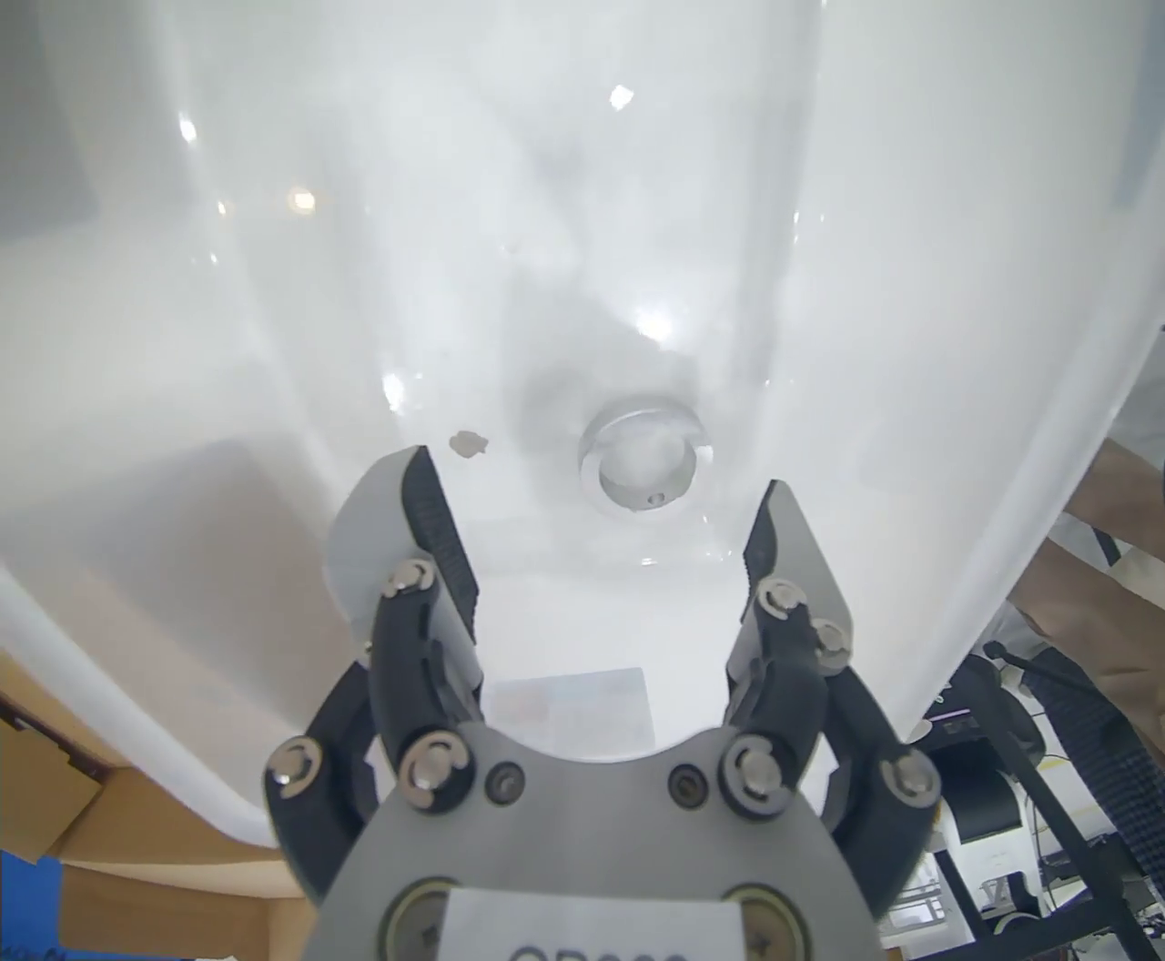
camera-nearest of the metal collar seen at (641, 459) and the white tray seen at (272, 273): white tray
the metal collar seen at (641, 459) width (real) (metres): 0.05
